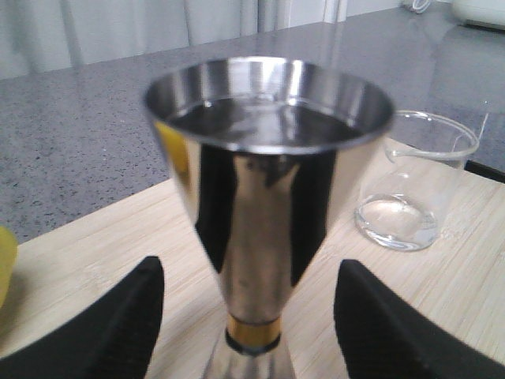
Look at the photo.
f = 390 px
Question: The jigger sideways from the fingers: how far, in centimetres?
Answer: The lateral move that lines the hand up with the jigger is 0.3 centimetres to the right.

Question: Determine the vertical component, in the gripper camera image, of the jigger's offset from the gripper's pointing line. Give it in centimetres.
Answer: The gripper's vertical error to the jigger, expressed in its own frame, is 5.0 centimetres up.

